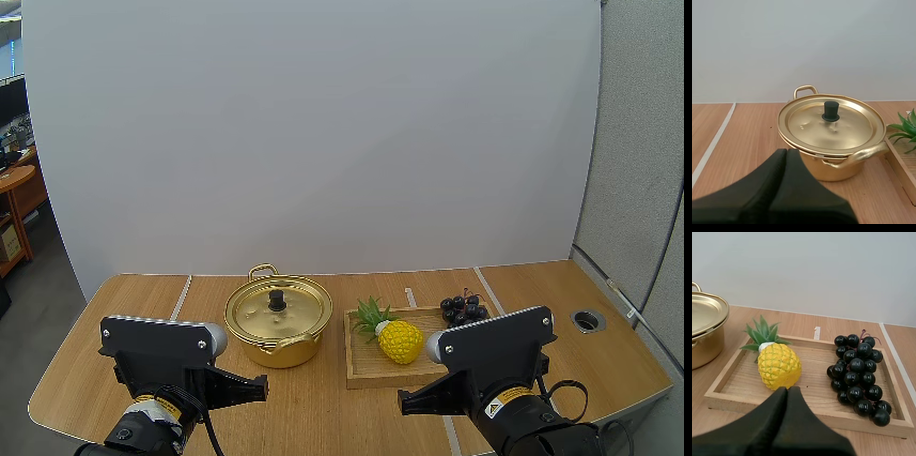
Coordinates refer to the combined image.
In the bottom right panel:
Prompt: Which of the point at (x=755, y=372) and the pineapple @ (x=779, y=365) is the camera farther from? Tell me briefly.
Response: The point at (x=755, y=372), it's more distant.

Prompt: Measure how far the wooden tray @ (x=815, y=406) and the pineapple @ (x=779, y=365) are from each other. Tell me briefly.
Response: It comes to 76 mm.

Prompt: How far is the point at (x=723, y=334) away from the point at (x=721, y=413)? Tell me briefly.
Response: Just about 143 mm.

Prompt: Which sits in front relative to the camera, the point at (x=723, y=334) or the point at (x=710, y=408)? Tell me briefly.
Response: I'd say the point at (x=710, y=408).

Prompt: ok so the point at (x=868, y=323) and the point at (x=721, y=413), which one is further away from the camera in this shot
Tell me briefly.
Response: The point at (x=868, y=323), it's more distant.

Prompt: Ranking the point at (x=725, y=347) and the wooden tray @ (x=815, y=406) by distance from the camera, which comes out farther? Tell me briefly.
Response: The point at (x=725, y=347) lies farther out.

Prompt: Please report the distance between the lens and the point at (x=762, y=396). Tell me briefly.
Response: Estimated at 252 mm.

